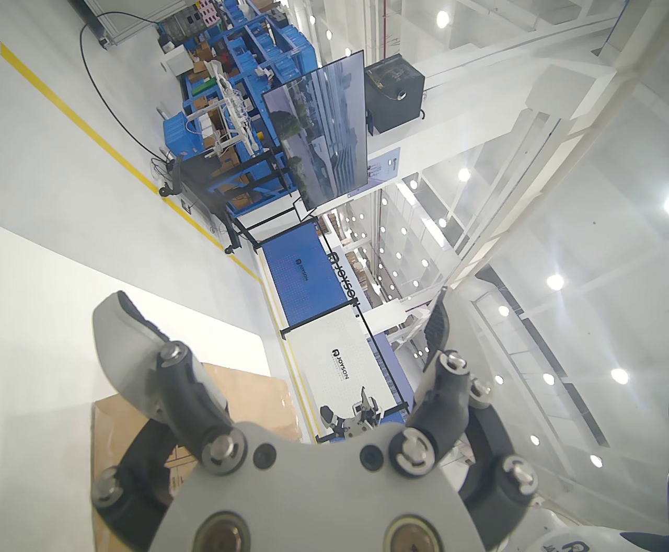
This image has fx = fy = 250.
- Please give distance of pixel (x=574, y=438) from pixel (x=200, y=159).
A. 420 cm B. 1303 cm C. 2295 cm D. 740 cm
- D.
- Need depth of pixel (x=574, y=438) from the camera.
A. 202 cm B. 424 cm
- B.
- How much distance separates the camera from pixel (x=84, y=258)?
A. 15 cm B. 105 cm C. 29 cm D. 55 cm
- B.
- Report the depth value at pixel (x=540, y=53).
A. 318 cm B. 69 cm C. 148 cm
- A.
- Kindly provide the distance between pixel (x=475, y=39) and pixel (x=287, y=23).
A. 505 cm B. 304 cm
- B.
